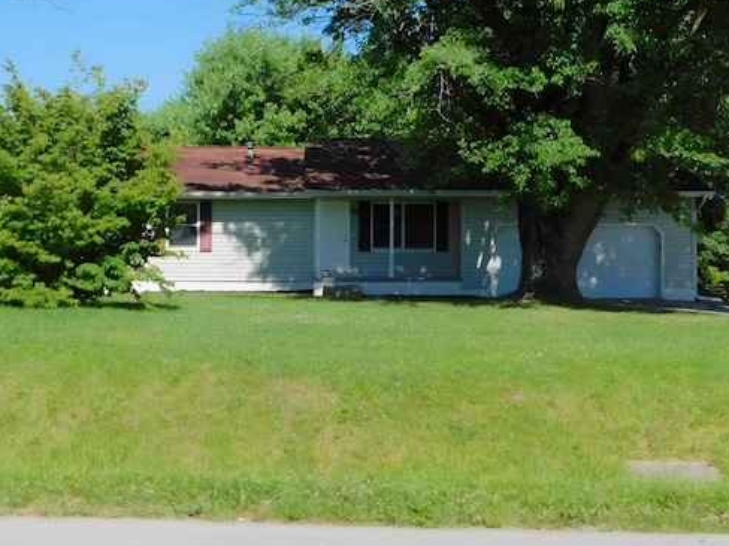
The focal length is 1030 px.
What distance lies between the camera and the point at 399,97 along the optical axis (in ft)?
73.3

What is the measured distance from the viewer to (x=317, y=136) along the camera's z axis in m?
45.8

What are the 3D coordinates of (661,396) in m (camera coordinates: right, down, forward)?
(3.76, 1.56, 13.21)

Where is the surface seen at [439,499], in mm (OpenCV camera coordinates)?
(644, 1936, 8844)

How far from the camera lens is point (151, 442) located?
475 inches

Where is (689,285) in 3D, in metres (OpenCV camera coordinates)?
(9.46, 0.37, 30.31)

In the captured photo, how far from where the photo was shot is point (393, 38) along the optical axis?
934 inches

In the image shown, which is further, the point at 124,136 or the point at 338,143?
the point at 338,143

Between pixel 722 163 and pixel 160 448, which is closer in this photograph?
pixel 160 448

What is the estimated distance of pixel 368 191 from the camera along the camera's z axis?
2825cm

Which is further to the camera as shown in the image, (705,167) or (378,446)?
(705,167)

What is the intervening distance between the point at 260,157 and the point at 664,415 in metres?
21.6

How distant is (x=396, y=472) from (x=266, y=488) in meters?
2.52

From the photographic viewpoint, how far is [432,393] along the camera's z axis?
13053mm

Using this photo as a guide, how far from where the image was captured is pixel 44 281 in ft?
61.4

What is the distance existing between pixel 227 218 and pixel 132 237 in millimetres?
10405

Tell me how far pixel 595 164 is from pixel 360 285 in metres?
7.82

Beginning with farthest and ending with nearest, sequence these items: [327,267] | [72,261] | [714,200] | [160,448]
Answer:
1. [714,200]
2. [327,267]
3. [72,261]
4. [160,448]

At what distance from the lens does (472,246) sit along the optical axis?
2941cm

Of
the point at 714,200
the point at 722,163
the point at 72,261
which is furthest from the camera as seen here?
the point at 714,200

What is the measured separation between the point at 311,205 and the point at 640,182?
995 cm

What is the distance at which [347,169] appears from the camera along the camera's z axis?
29.9 m

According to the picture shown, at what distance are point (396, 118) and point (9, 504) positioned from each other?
1871 centimetres
